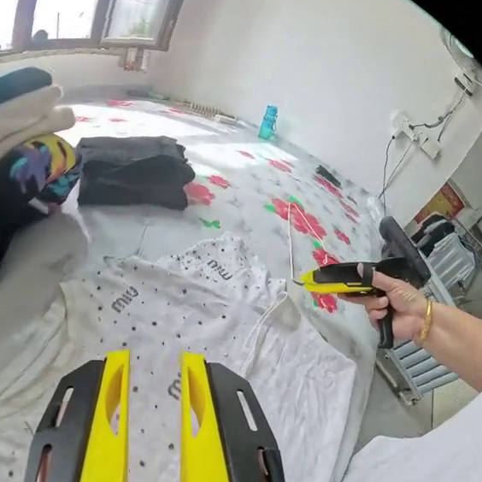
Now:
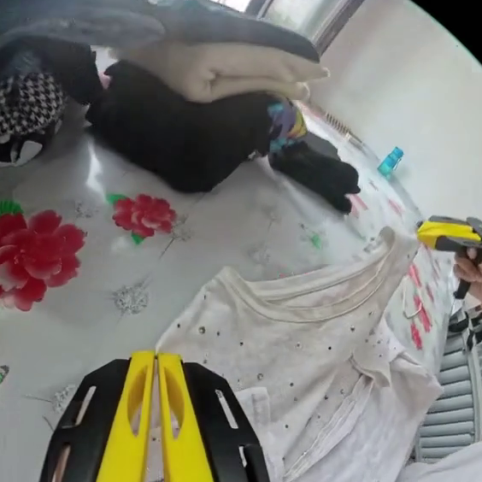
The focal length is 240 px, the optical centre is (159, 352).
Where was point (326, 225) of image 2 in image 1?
[147, 237]
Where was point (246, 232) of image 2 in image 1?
[29, 307]
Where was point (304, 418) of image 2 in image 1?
hidden
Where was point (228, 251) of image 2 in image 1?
[8, 340]
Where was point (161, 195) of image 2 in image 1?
out of view
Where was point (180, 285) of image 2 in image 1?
out of view
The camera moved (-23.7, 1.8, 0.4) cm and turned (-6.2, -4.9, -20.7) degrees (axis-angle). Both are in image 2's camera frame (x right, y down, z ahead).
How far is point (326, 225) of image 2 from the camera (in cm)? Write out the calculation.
Match in image 1: (147, 237)
Lens distortion: too large to triangulate
Depth by eye ≈ 36.8 cm
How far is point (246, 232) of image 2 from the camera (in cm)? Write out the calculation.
Match in image 1: (29, 307)
Lens distortion: too large to triangulate
Depth by eye ≈ 30.0 cm
